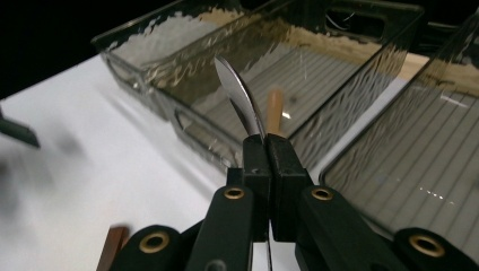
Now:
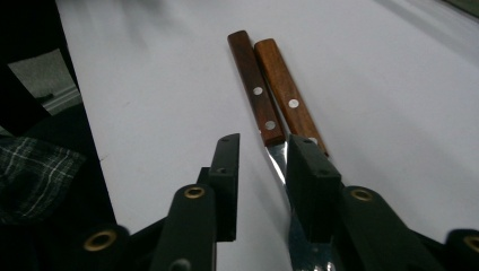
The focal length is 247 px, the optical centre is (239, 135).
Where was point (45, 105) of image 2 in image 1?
out of view
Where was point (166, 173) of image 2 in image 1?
out of view
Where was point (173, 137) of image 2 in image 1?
out of view
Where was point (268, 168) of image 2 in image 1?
out of view
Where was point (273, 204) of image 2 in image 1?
out of view
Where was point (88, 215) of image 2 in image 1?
out of view
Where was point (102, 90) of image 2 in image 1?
out of view
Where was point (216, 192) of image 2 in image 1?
on the gripper
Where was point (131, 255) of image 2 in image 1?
on the gripper
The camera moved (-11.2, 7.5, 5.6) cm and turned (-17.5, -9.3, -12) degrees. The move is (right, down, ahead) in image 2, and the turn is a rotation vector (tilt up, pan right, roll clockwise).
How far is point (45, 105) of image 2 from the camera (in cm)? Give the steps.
Match in image 1: out of view, so can't triangulate
Depth by eye ≈ 110.2 cm
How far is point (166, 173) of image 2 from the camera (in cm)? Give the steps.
Match in image 1: out of view, so can't triangulate
Depth by eye ≈ 15.0 cm
